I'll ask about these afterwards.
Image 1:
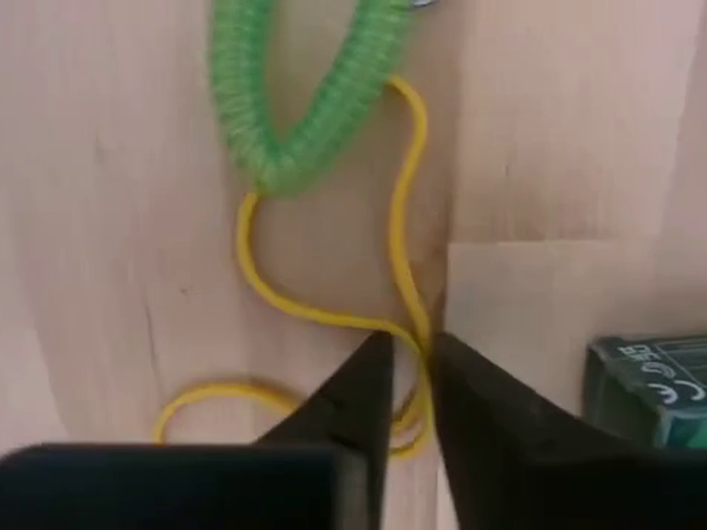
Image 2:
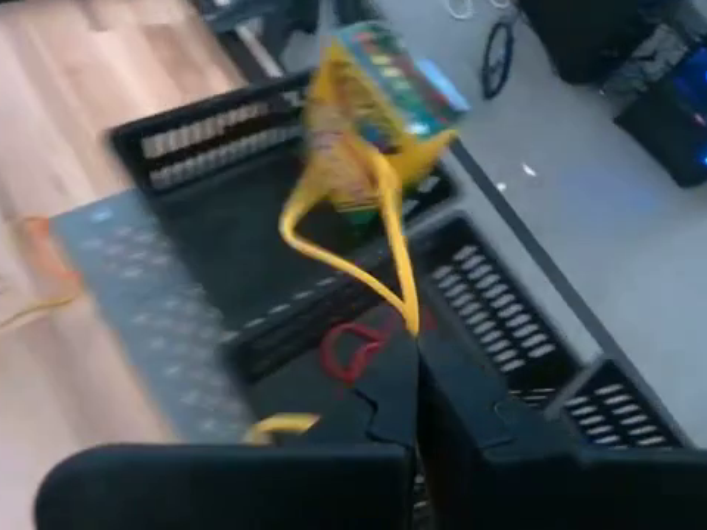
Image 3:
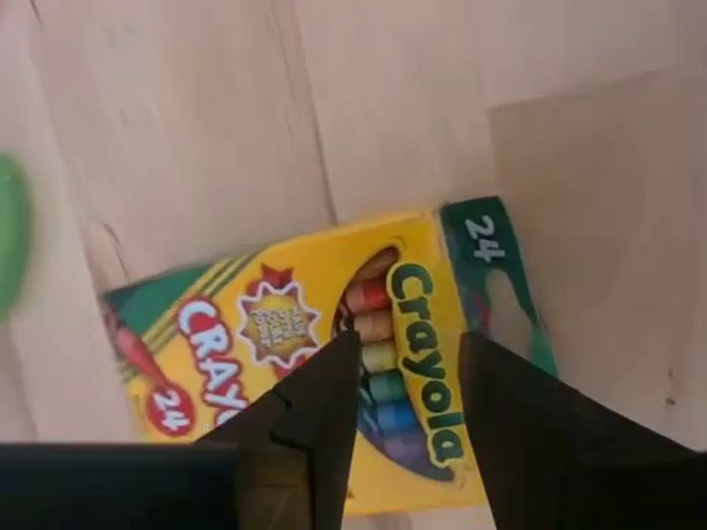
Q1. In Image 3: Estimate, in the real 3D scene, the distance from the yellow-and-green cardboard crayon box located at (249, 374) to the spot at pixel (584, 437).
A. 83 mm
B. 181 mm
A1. A

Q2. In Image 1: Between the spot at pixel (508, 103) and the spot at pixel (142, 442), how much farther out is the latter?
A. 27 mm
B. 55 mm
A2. A

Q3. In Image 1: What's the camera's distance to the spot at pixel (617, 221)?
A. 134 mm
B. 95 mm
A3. B

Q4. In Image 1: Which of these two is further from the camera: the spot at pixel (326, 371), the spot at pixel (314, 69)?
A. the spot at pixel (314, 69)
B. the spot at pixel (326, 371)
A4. B

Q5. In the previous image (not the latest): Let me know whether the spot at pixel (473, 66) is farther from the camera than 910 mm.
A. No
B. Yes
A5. B

